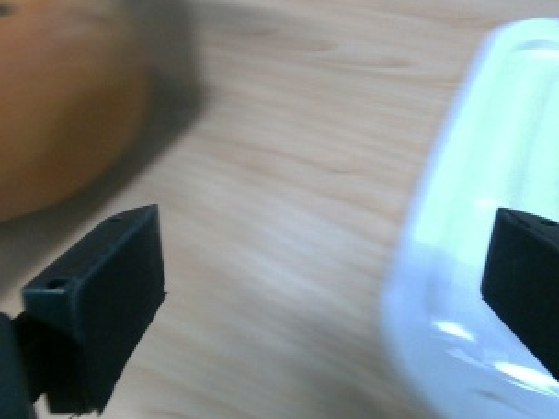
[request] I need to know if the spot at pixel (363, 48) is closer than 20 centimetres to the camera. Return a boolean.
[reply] false
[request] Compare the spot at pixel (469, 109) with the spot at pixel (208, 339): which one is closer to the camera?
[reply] the spot at pixel (208, 339)
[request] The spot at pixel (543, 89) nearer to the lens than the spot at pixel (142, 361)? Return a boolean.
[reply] false
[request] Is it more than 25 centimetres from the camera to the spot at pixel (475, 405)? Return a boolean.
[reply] false
